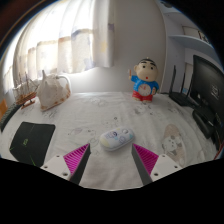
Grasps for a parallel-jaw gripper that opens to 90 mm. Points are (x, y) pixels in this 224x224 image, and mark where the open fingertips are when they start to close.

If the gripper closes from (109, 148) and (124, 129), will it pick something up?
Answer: No

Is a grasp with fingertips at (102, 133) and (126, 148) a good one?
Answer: Yes

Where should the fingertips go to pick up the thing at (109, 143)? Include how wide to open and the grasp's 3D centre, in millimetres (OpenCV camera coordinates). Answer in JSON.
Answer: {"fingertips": [[108, 130], [128, 146]], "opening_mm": 82, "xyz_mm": [16, 77, 244]}

